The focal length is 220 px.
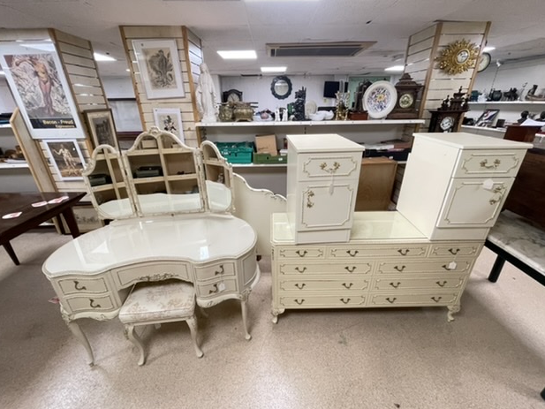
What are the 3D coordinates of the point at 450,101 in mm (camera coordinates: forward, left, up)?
(2468, -1963, 1139)

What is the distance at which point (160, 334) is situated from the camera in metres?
1.80

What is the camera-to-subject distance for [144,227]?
5.86 feet

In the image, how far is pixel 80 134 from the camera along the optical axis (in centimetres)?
271

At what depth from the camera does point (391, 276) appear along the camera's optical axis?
1701 mm

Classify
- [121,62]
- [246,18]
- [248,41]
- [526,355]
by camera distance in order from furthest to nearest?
[121,62], [248,41], [246,18], [526,355]

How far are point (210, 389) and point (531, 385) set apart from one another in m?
2.05

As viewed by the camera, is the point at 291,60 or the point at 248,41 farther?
the point at 291,60

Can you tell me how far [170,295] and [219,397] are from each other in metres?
0.70

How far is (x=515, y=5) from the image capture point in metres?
1.89

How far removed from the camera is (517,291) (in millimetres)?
2133

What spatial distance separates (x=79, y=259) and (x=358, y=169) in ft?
6.03

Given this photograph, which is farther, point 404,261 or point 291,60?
point 291,60

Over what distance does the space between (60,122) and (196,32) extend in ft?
6.23

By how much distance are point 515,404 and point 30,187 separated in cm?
550

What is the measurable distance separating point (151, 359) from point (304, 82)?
848cm

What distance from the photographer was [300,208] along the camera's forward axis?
145 centimetres

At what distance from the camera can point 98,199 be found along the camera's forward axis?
172cm

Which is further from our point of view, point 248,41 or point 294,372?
point 248,41

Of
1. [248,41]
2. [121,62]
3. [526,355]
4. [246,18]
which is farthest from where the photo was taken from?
[121,62]

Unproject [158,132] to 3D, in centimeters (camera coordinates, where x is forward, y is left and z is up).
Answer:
(165, 83, 52)

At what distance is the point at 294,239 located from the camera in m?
1.59

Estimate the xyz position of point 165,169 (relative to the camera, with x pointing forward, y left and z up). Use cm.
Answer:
(174, 82, 27)
